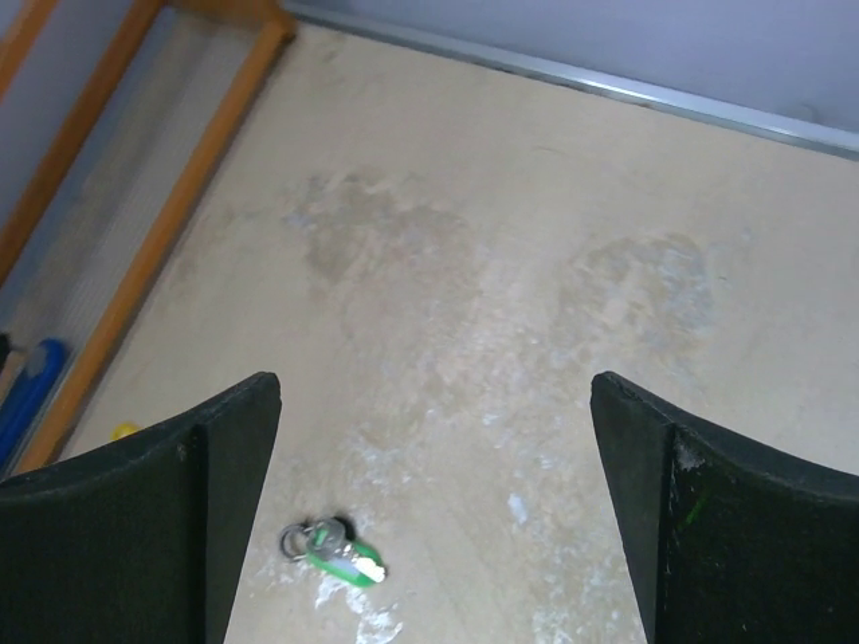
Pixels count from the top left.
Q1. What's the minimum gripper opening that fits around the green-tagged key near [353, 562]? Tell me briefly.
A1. Something like 3.0 centimetres.

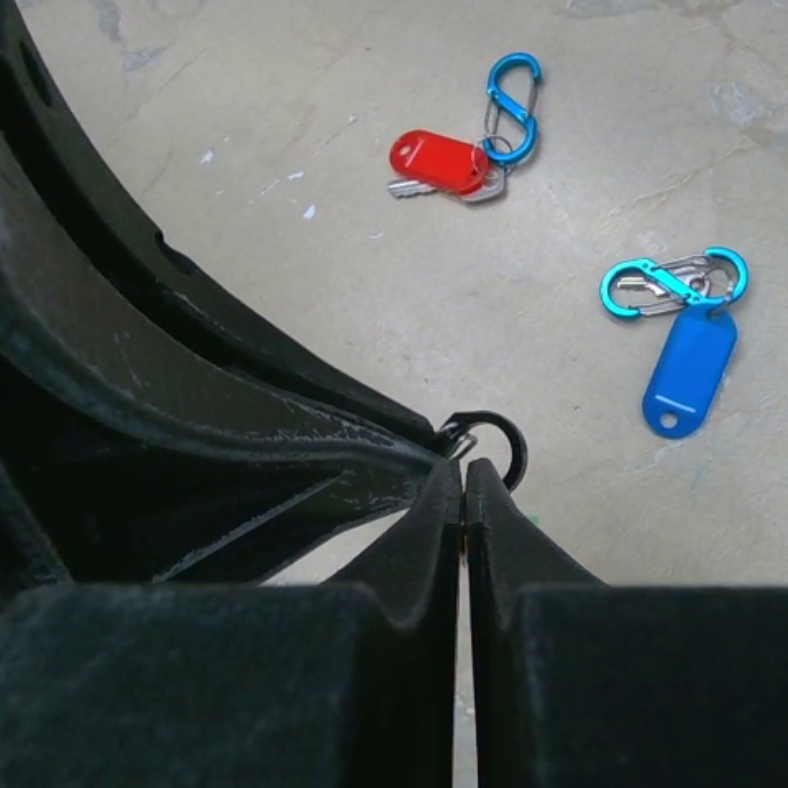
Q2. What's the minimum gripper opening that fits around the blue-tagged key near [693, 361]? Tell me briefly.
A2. Something like 2.2 centimetres.

